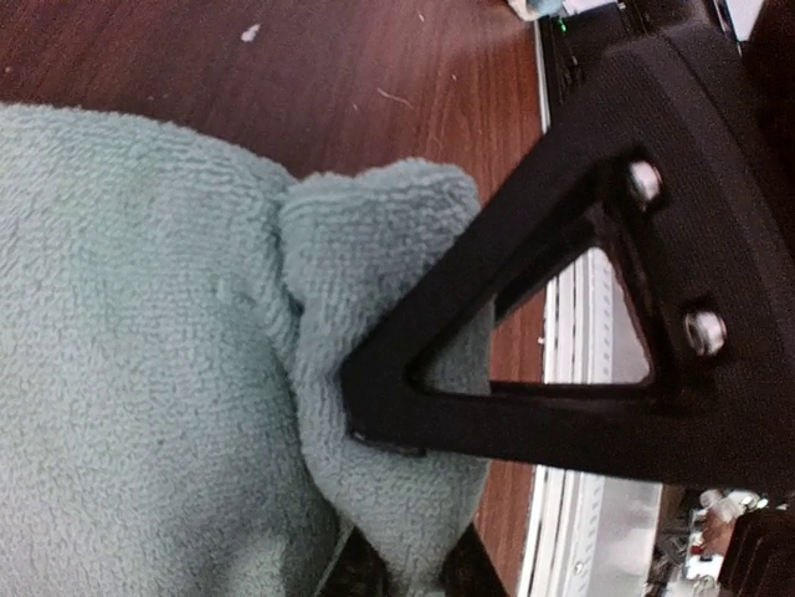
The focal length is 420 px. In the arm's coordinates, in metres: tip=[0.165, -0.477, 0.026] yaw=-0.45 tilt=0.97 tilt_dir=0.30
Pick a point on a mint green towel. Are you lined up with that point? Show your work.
Mint green towel: at (191, 291)
Going straight down, the gripper lands at: (368, 512)
Gap right in the picture ≈ -0.051 m
Gap up in the picture ≈ 0.052 m
Picture right, in the arm's axes = (cos(yaw), sin(yaw)) = (cos(-0.45), sin(-0.45)) = (0.900, -0.435)
Picture up, in the arm's axes = (-sin(yaw), cos(yaw)) = (0.435, 0.900)
Move = gap right * picture right + gap up * picture up = -0.051 * (0.900, -0.435) + 0.052 * (0.435, 0.900) = (-0.023, 0.069) m
New position = tip + move = (0.165, -0.477) + (-0.023, 0.069) = (0.142, -0.408) m
Distance to move = sqrt((-0.023)^2 + 0.069^2) = 0.073 m
Lined up (within 0.02 m)? 0.073 >= 0.02, so no
